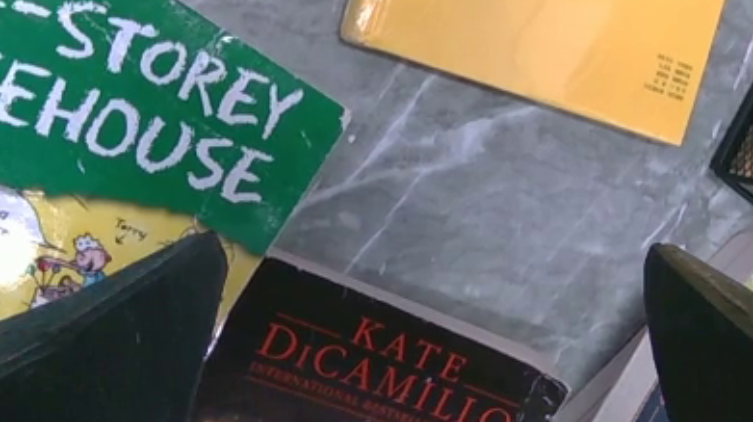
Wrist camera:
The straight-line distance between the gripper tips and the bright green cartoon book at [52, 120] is 11.7 cm.
